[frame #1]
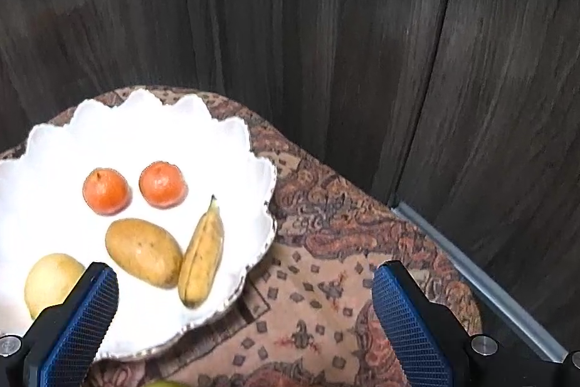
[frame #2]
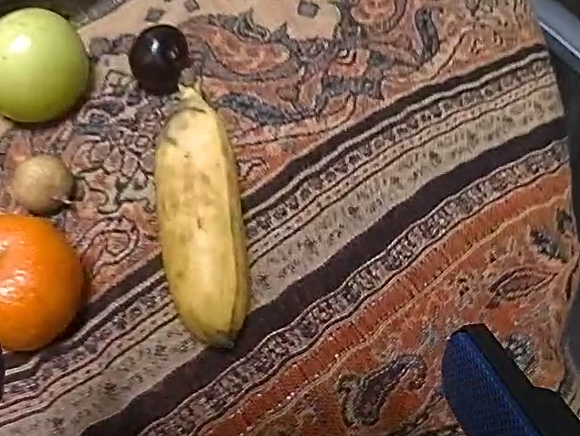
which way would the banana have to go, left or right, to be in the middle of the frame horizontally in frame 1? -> right
